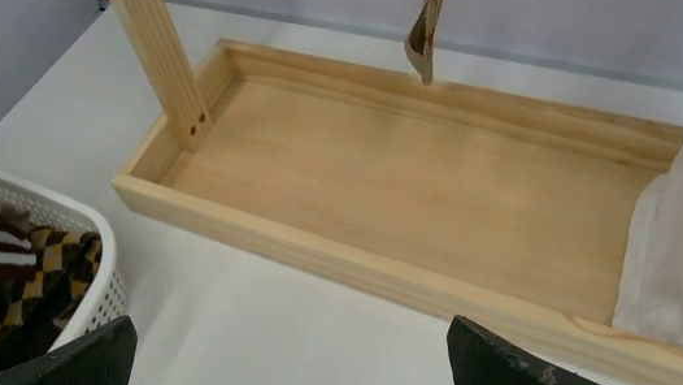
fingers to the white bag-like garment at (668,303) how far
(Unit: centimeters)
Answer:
Distance is 37.4 centimeters.
